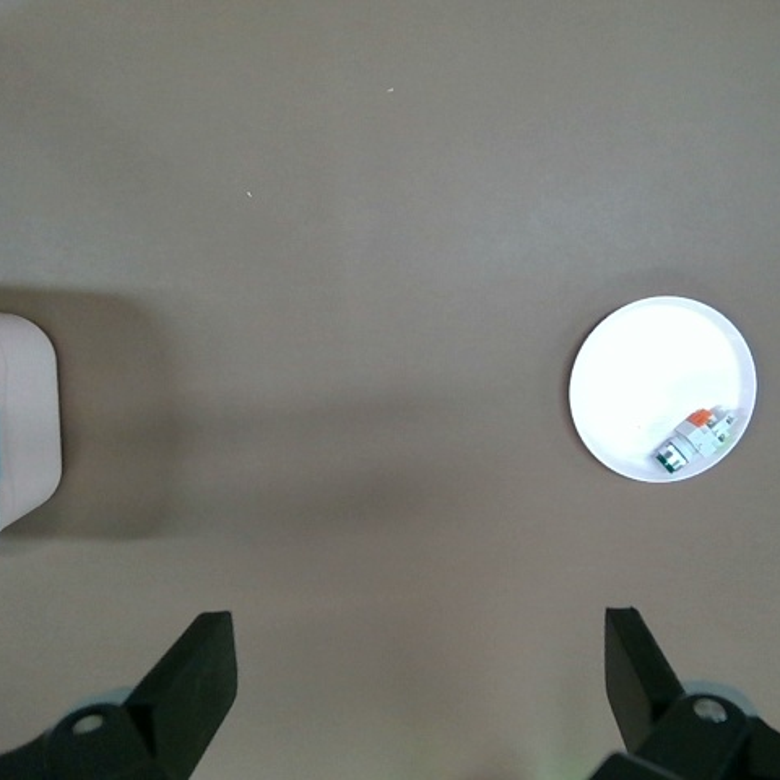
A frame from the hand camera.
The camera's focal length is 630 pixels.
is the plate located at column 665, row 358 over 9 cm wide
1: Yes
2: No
1
